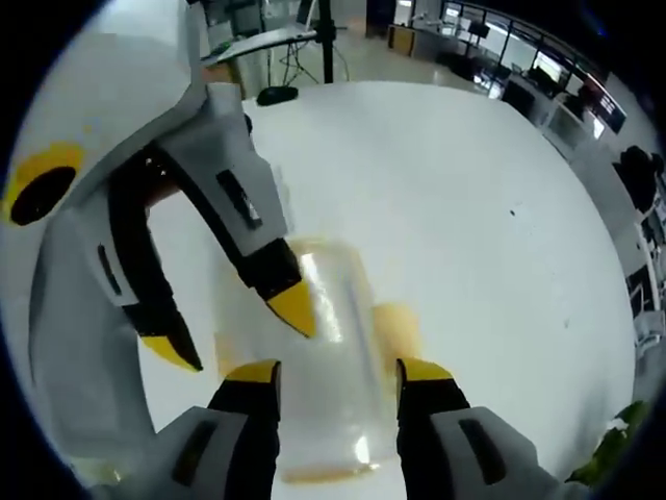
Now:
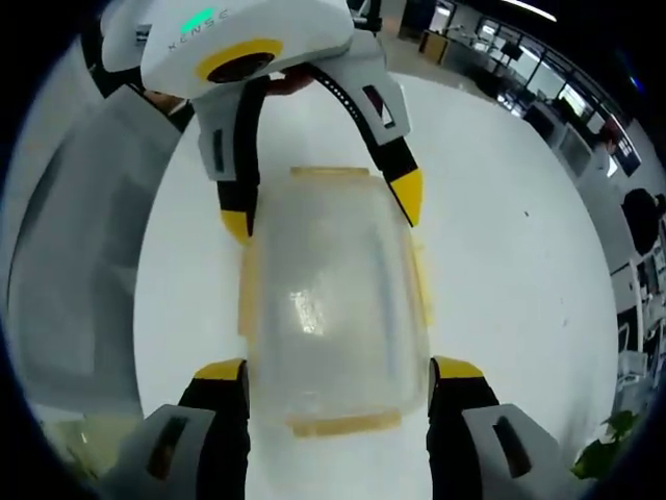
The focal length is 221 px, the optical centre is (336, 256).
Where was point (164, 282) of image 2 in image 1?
hidden
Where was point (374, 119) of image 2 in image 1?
moved
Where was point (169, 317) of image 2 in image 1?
[170, 375]
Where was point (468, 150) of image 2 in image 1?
[440, 154]
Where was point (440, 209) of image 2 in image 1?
[409, 236]
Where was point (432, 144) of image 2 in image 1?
[398, 158]
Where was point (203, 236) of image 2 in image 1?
[185, 303]
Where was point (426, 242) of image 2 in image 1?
[393, 277]
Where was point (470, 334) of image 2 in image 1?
[450, 364]
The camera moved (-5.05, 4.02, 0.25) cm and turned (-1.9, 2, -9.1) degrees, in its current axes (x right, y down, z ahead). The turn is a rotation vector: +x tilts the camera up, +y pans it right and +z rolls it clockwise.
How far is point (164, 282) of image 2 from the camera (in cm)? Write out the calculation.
In image 1: hidden, so can't triangulate
Depth by eye ≈ 18.4 cm
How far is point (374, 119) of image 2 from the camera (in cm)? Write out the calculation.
In image 1: it moved, so can't triangulate
Depth by eye ≈ 9.9 cm
